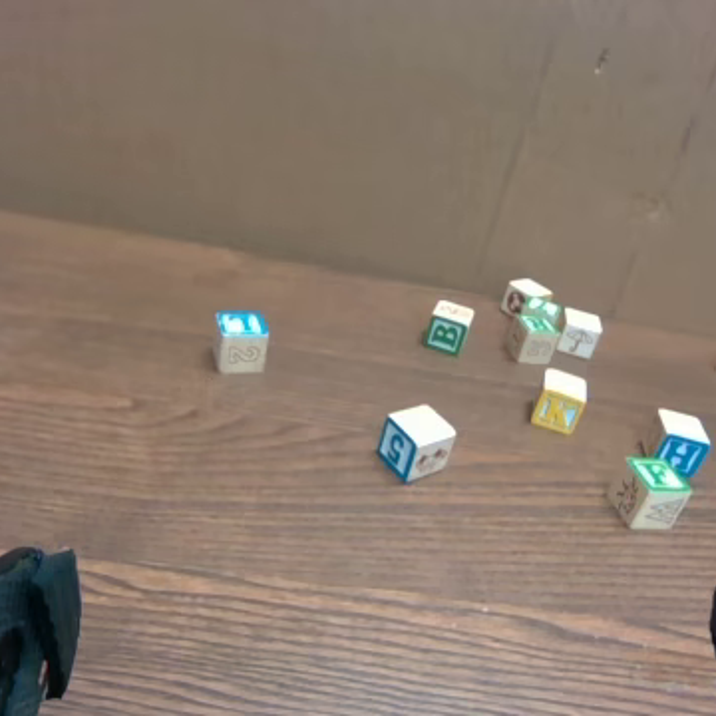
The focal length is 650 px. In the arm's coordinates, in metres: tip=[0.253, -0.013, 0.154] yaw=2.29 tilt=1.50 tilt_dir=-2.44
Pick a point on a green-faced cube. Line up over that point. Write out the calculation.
Green-faced cube: pixel (651, 488)
Going straight down, the gripper lands: below the picture
Error right in the picture ≈ 0.195 m
Error up in the picture ≈ 0.218 m
Picture right, in the arm's axes = (cos(yaw), sin(yaw)) = (cos(2.29), sin(2.29)) = (-0.659, 0.752)
Picture up, in the arm's axes = (-sin(yaw), cos(yaw)) = (-0.752, -0.659)
Move = error right * picture right + error up * picture up = 0.195 * (-0.659, 0.752) + 0.218 * (-0.752, -0.659) = (-0.292, 0.003) m
Goal = tip + move = (0.253, -0.013) + (-0.292, 0.003) = (-0.039, -0.010) m
Distance to move = sqrt((-0.292)^2 + 0.003^2) = 0.292 m
Already lined up (within 0.02 m)? 0.292 >= 0.02, so no
